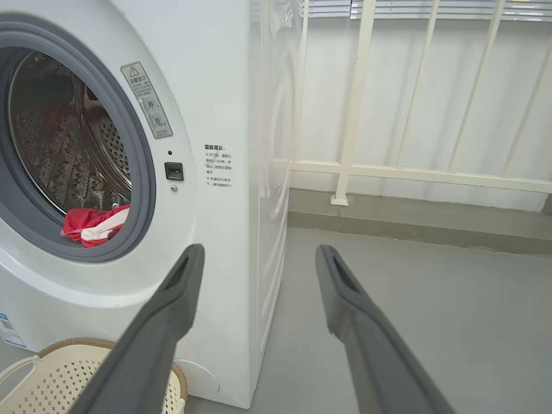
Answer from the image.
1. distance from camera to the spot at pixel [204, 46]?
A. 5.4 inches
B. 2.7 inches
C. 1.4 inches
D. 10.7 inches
D
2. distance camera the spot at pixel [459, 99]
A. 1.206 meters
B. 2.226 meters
A
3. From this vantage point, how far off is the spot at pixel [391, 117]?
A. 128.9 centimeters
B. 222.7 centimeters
A
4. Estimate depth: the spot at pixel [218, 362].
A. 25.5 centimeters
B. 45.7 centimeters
B
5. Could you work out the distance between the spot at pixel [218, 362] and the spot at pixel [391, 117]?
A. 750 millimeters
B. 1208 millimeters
B
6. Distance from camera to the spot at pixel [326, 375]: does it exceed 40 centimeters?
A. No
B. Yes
B
